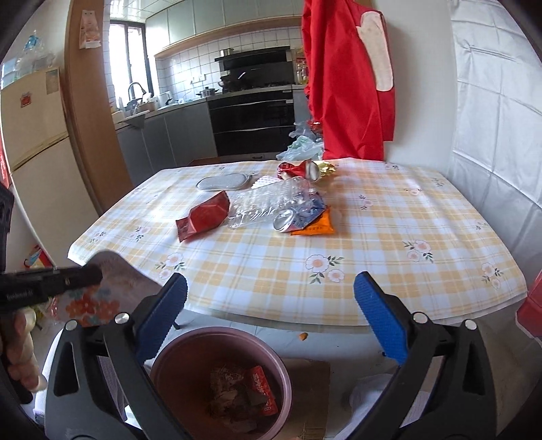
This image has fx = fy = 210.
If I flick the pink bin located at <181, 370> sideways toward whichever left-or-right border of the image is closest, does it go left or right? left
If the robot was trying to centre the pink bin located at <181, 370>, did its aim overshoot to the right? yes
